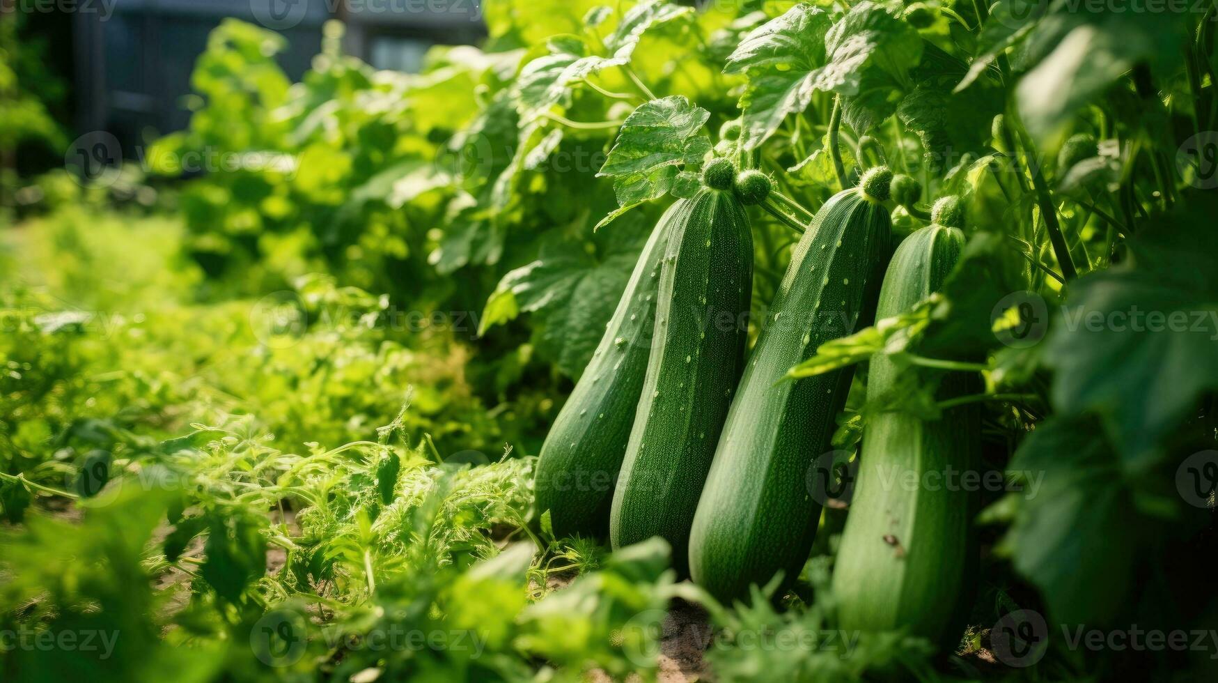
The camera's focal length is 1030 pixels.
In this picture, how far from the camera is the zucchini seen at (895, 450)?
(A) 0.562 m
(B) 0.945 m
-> A
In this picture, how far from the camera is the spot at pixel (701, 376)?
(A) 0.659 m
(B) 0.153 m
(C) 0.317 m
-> A
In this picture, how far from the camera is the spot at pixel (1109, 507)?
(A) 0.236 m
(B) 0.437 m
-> B
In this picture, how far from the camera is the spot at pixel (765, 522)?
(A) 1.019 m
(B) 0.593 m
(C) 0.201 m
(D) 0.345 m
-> B
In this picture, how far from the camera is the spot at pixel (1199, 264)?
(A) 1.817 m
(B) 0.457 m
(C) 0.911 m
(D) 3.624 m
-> B
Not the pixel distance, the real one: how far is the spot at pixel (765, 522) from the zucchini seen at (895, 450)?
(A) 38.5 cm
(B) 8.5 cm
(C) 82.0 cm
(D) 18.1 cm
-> B
